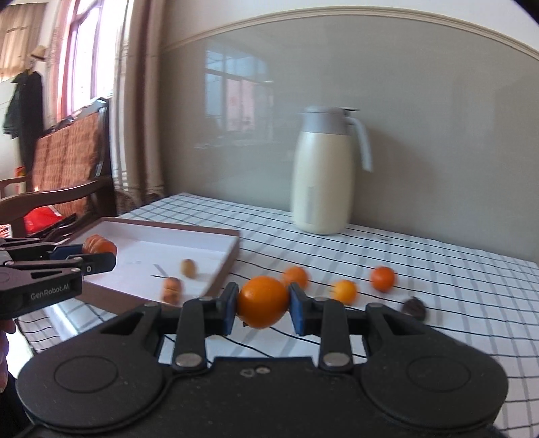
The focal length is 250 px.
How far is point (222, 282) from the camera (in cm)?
35.8
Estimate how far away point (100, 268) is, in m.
0.19
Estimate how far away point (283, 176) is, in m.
0.68
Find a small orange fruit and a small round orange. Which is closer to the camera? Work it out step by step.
Small orange fruit: at (262, 298), depth ~ 12.6 cm
Small round orange: at (382, 276), depth ~ 34.4 cm
Comparison: 12.6 < 34.4
Closer to the camera: small orange fruit
